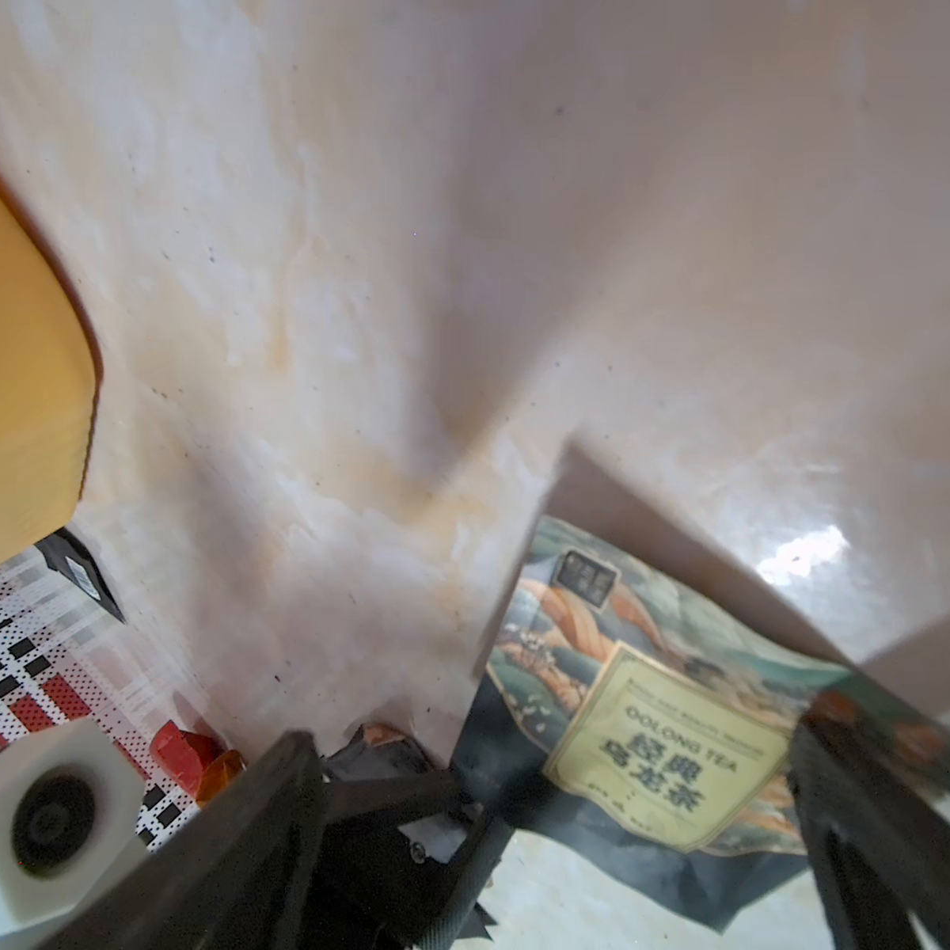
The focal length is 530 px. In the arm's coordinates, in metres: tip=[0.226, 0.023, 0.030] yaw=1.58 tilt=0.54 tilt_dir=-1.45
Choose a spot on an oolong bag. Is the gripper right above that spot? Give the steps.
Oolong bag: pixel (636, 707)
Spot straight below the gripper: (606, 686)
Gap right in the picture: about 0.007 m
Gap up in the picture: about -0.002 m
Picture right, in the arm's axes = (cos(yaw), sin(yaw)) = (cos(1.58), sin(1.58)) = (-0.009, 1.000)
Picture up, in the arm's axes = (-sin(yaw), cos(yaw)) = (-1.000, -0.009)
Move = gap right * picture right + gap up * picture up = 0.007 * (-0.009, 1.000) + (-0.002) * (-1.000, -0.009) = (0.002, 0.007) m
New position = tip + move = (0.226, 0.023) + (0.002, 0.007) = (0.228, 0.030) m
Length of the move = sqrt(0.002^2 + 0.007^2) = 0.007 m
Lined up (within 0.02 m)? 0.007 < 0.02, so yes
